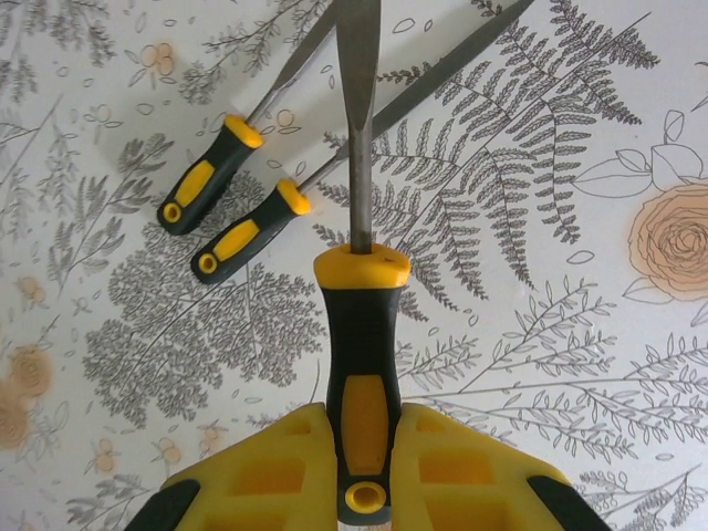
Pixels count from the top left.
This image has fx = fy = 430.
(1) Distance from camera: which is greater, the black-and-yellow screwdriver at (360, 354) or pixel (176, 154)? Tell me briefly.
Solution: The farther one is pixel (176, 154).
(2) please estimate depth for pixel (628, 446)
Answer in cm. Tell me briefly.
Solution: About 16.7 centimetres from the camera.
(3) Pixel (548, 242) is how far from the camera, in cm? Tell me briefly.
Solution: 16.2 centimetres from the camera.
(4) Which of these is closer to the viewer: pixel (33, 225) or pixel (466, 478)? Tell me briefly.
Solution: Looks like pixel (466, 478).
